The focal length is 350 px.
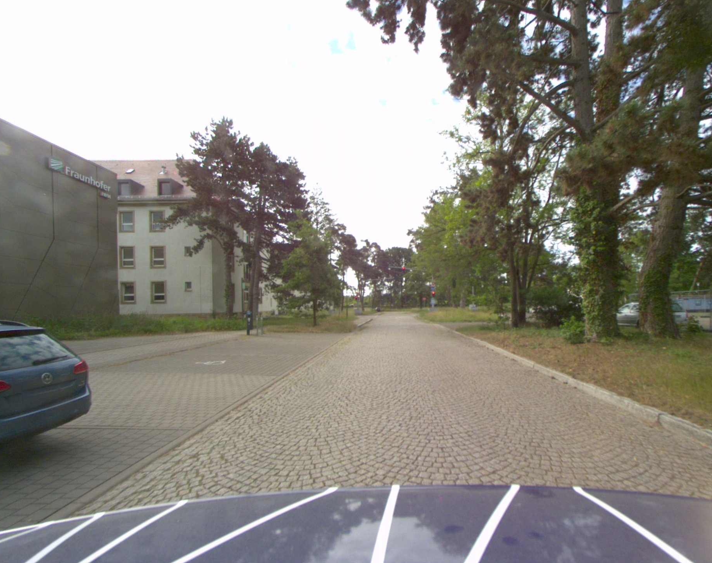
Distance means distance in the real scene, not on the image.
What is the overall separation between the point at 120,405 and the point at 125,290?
1451 inches

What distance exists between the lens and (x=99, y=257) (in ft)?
76.8

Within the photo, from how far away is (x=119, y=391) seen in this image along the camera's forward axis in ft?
25.3

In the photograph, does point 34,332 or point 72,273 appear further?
point 72,273

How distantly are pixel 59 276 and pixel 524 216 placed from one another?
23.2m

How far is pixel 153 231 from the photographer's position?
37.4 meters

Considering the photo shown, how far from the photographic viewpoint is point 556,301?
16.1 m

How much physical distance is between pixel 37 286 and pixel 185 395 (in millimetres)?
17295

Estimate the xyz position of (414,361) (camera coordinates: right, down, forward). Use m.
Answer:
(1.73, 2.29, 9.82)

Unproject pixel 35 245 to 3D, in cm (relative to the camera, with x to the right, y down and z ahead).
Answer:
(-1552, -168, 1971)

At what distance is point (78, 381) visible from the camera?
4.65 m

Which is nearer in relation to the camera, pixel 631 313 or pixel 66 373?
pixel 66 373

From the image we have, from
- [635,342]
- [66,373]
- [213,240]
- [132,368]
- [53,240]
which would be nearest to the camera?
[66,373]

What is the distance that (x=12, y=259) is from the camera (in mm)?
18559

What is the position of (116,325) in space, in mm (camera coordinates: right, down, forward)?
(-12034, 2349, 19659)

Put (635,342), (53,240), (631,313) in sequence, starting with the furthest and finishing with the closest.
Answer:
(53,240)
(631,313)
(635,342)

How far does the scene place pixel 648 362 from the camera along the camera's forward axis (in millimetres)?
6641

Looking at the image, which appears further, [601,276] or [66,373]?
[601,276]

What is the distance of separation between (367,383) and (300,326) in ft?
61.2

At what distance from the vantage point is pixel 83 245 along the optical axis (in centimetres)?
2233

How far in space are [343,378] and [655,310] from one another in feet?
30.3

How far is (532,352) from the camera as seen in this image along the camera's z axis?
31.9 ft

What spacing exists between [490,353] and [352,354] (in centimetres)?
480
